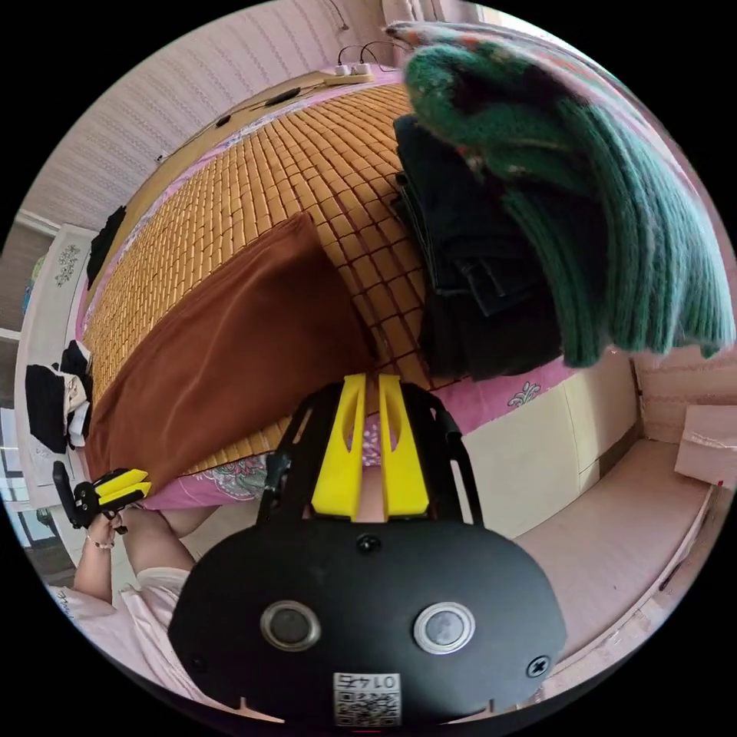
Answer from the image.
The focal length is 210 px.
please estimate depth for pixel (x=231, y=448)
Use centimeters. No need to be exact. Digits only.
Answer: 22
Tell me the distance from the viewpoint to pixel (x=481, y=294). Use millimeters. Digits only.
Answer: 112
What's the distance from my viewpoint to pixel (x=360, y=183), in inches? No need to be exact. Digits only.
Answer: 8
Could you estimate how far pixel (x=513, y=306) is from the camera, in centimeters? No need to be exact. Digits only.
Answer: 12
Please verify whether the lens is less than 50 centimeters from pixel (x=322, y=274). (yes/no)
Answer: Yes
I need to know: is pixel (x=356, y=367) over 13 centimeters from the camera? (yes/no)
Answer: Yes
